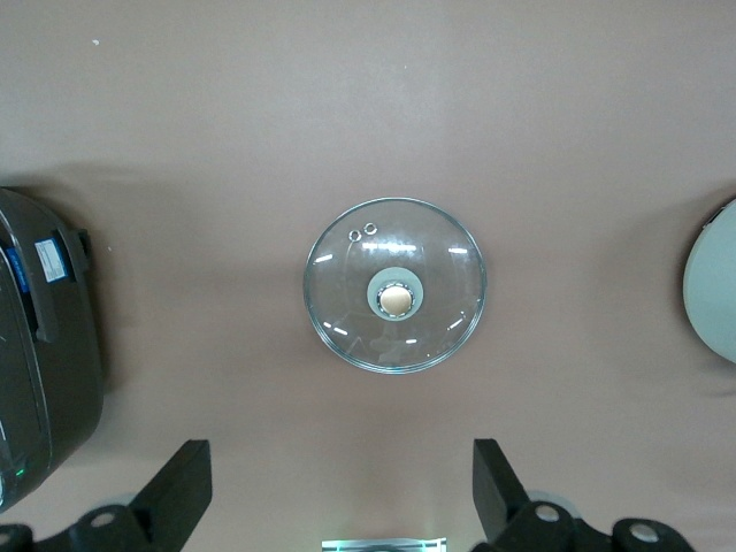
the lid seen at (395, 273) how wide
[1] 44 cm [2] 24 cm
=> 2
Camera-to-lid seen at (395, 273) range?
[1] 55 cm [2] 117 cm [3] 247 cm
=> 1
